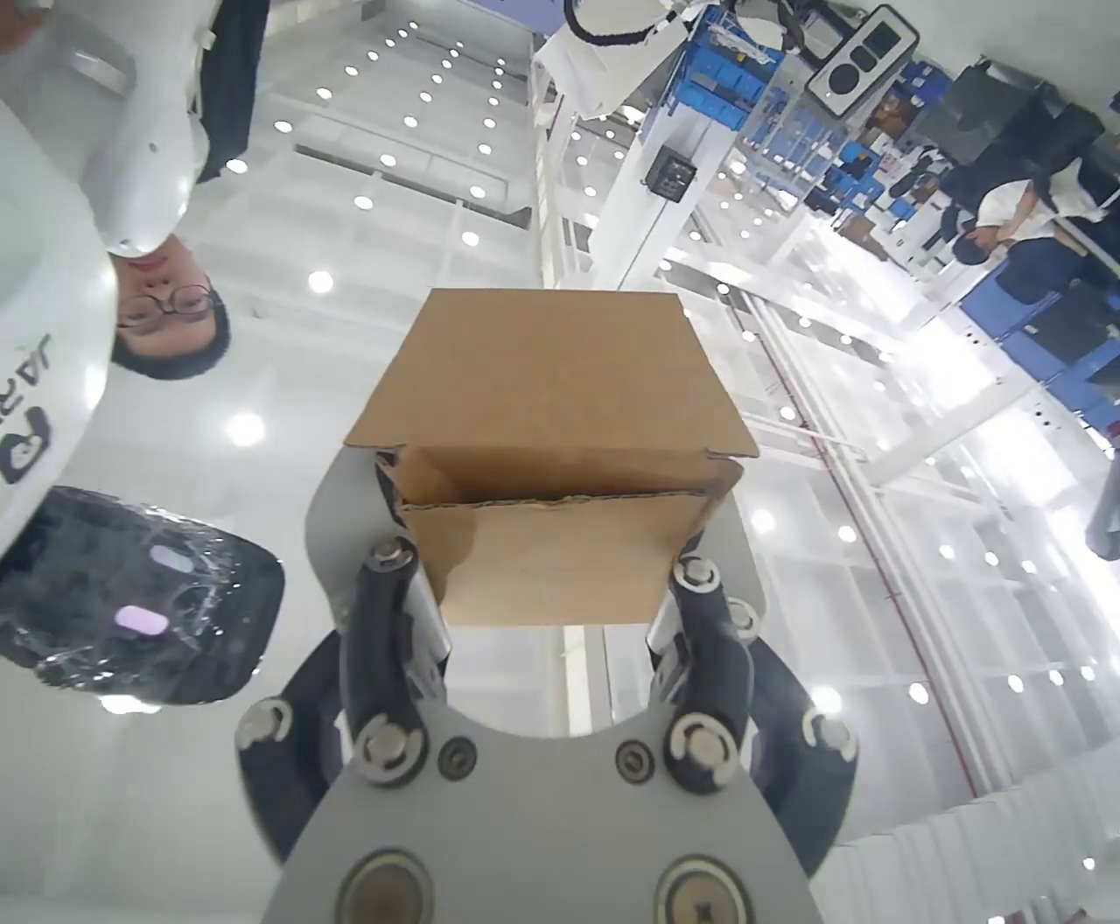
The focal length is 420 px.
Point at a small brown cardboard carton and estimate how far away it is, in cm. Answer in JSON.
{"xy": [562, 437], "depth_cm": 8.5}
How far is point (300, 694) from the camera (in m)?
0.078
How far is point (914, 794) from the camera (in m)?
4.460
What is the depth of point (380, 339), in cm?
610.7
